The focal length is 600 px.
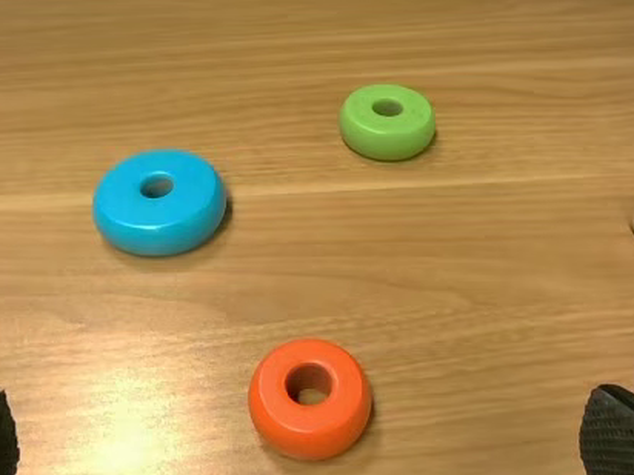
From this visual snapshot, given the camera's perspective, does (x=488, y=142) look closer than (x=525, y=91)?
Yes

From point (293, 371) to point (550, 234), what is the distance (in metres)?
0.150

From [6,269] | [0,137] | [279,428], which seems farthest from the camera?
[0,137]

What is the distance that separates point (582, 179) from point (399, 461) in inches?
7.45

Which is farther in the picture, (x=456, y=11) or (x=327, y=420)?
(x=456, y=11)

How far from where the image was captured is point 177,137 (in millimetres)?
341

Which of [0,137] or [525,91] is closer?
[0,137]

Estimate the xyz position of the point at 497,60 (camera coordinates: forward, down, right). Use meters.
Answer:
(0.403, -0.119, 0.121)

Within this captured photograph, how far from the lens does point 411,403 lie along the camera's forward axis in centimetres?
22.9

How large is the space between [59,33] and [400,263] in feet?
1.028

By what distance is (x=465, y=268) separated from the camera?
27.7 centimetres

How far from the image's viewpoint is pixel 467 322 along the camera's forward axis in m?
0.256

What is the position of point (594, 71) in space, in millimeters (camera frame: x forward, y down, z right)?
(395, -109, 181)

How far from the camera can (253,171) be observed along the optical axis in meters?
0.321

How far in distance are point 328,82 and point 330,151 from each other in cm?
7.1

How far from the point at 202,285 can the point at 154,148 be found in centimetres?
10.6

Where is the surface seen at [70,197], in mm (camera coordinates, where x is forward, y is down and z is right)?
(304, -21, -127)

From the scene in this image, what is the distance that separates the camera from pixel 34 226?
289mm

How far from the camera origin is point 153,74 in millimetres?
386

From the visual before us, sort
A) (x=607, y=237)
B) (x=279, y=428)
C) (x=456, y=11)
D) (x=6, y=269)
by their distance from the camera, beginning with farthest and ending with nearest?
(x=456, y=11) > (x=607, y=237) > (x=6, y=269) > (x=279, y=428)

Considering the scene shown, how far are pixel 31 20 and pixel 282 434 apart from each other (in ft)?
1.266

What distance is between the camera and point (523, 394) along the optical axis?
0.233 metres

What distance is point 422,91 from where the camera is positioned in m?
0.377
